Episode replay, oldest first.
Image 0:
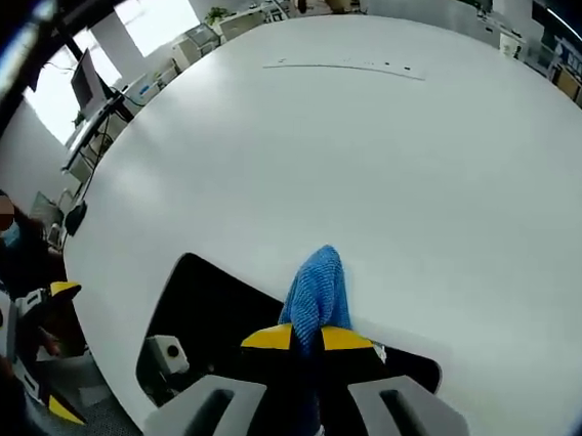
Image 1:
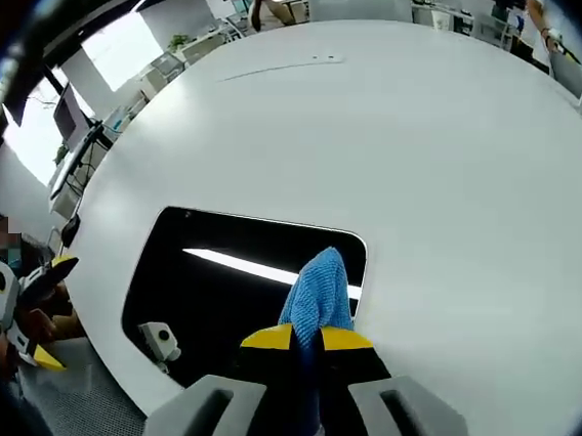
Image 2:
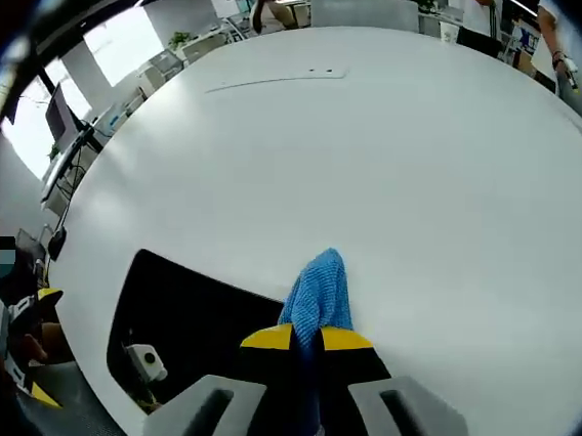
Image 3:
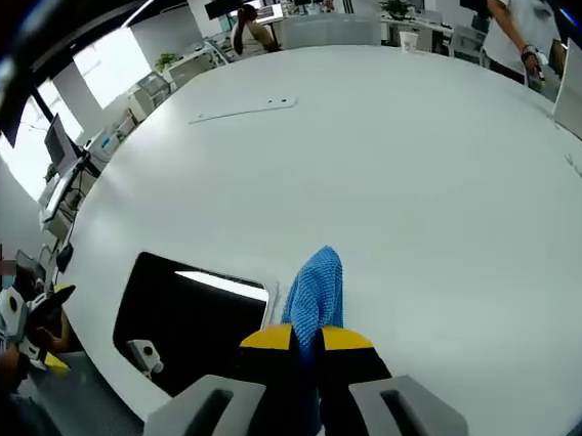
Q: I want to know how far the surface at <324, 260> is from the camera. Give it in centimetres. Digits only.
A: 11.4
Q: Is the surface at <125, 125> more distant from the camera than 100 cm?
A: Yes
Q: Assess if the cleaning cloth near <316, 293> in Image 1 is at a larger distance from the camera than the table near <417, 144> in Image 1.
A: No
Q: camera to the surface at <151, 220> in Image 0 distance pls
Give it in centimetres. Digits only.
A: 22.4
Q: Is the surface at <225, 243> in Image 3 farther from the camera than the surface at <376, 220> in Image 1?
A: Yes
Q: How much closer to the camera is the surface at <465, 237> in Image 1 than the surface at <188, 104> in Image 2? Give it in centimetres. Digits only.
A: 26.8
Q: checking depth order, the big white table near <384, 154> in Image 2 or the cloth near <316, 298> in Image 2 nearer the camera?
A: cloth
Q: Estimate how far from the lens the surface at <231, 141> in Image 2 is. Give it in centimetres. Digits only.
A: 25.8
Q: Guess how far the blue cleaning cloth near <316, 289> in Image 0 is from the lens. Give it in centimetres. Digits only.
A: 10.4
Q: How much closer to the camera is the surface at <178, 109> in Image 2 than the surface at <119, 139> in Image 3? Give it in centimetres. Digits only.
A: 258.9
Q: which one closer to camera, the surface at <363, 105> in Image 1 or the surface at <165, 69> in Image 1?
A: surface at <363, 105> in Image 1
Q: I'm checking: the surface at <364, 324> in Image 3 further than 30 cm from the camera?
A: No
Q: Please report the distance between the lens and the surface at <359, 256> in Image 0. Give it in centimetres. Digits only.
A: 14.4
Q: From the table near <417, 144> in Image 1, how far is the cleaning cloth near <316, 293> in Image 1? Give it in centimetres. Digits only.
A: 17.7
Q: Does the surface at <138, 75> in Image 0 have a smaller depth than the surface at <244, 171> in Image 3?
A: No
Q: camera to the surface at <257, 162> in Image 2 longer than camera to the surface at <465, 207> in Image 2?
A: Yes
